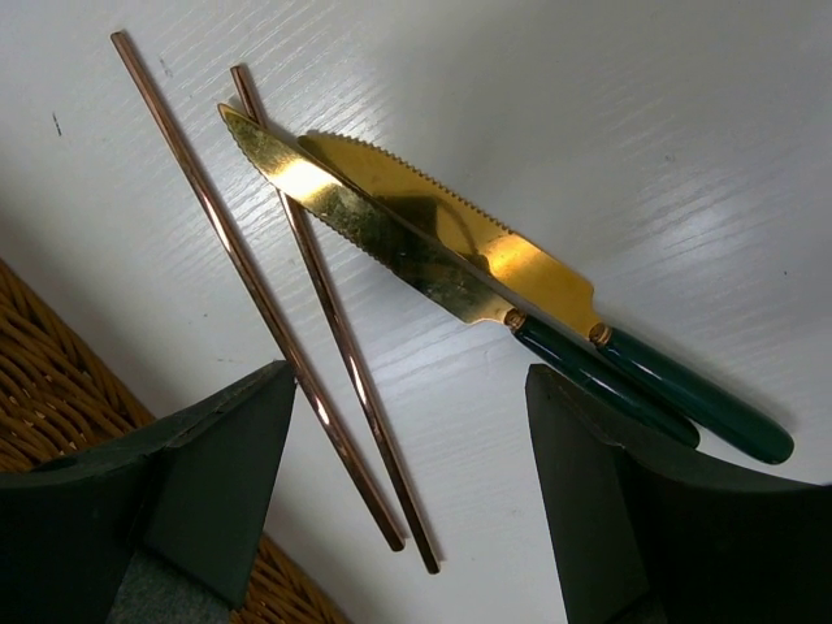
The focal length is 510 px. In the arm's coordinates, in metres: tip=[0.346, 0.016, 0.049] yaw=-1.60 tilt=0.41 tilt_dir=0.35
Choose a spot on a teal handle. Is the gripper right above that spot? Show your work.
Teal handle: pixel (700, 399)
Going straight down, the gripper lands at: (428, 314)
Error right in the image: about 0.095 m
Error up in the image: about -0.022 m
Image right, in the arm's axes = (cos(yaw), sin(yaw)) = (cos(-1.60), sin(-1.60)) = (-0.029, -1.000)
Image up, in the arm's axes = (-sin(yaw), cos(yaw)) = (1.000, -0.029)
Move = error right * image right + error up * image up = 0.095 * (-0.029, -1.000) + (-0.022) * (1.000, -0.029) = (-0.025, -0.094) m
Target = tip + move = (0.346, 0.016) + (-0.025, -0.094) = (0.321, -0.078) m
Distance to move = sqrt((-0.025)^2 + (-0.094)^2) = 0.097 m
Lined up (within 0.02 m)? 0.097 >= 0.02, so no
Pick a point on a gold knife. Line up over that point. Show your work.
Gold knife: pixel (362, 182)
Going straight down, the gripper lands at: (428, 314)
Error right in the image: about -0.020 m
Error up in the image: about 0.046 m
Image right, in the arm's axes = (cos(yaw), sin(yaw)) = (cos(-1.60), sin(-1.60)) = (-0.029, -1.000)
Image up, in the arm's axes = (-sin(yaw), cos(yaw)) = (1.000, -0.029)
Move = error right * image right + error up * image up = -0.020 * (-0.029, -1.000) + 0.046 * (1.000, -0.029) = (0.047, 0.019) m
Target = tip + move = (0.346, 0.016) + (0.047, 0.019) = (0.393, 0.035) m
Distance to move = sqrt(0.047^2 + 0.019^2) = 0.051 m
Lined up already (within 0.02 m)? 0.051 >= 0.02, so no
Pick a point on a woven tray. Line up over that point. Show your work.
Woven tray: pixel (65, 403)
Going straight down, the gripper lands at: (428, 314)
Error right in the image: about -0.138 m
Error up in the image: about -0.037 m
Image right, in the arm's axes = (cos(yaw), sin(yaw)) = (cos(-1.60), sin(-1.60)) = (-0.029, -1.000)
Image up, in the arm's axes = (-sin(yaw), cos(yaw)) = (1.000, -0.029)
Move = error right * image right + error up * image up = -0.138 * (-0.029, -1.000) + (-0.037) * (1.000, -0.029) = (-0.033, 0.139) m
Target = tip + move = (0.346, 0.016) + (-0.033, 0.139) = (0.313, 0.155) m
Distance to move = sqrt((-0.033)^2 + 0.139^2) = 0.143 m
Lined up already (within 0.02 m)? 0.143 >= 0.02, so no
